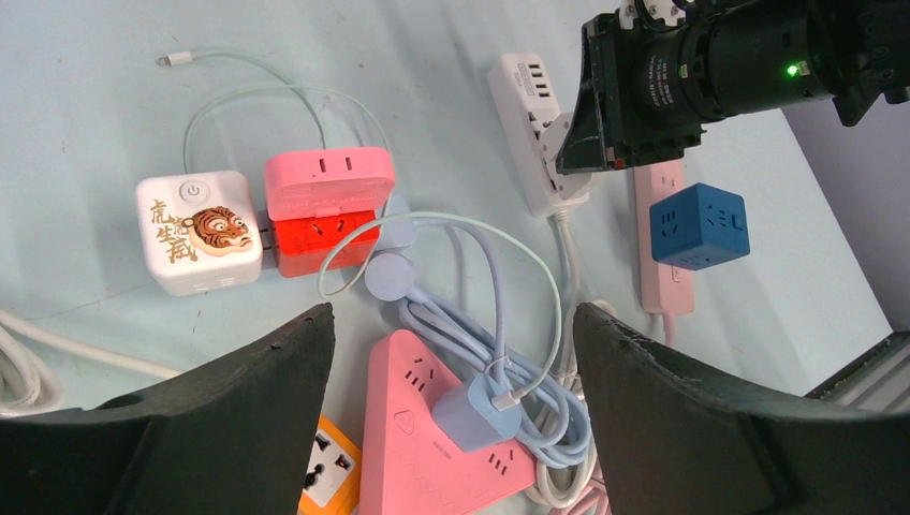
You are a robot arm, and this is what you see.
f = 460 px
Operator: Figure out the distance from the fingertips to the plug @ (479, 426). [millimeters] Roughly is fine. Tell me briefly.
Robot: About 168 mm.
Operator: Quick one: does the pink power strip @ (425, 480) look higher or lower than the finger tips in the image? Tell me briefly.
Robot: In the image, the pink power strip @ (425, 480) appears lower than the finger tips.
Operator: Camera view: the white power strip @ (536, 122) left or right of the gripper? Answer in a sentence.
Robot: For the white power strip @ (536, 122), it's right.
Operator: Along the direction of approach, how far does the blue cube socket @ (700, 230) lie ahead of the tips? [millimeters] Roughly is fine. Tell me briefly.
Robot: 193 mm in the pointing direction.
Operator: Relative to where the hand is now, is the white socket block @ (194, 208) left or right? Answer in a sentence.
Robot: I'm going with left.
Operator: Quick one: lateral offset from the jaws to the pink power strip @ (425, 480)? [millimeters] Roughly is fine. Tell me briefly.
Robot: Roughly 19 mm left.
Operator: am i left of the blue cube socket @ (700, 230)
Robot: yes
